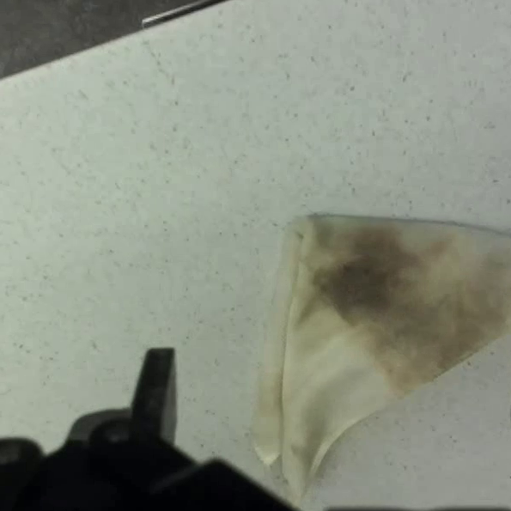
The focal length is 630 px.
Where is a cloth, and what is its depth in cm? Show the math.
Pixel: (403, 289)
Endpoints: (332, 216), (433, 378)
Size in pixels = sqrt((433 - 332)^2 + (378 - 216)^2) = 191 px
Physical size ≈ 12.3 cm
Depth = focal length * physical size / size in pixels = 630 * 12.3 / 191 = 40.6 cm
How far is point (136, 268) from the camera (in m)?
0.42
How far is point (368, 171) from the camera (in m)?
0.40
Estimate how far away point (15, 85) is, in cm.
37.7
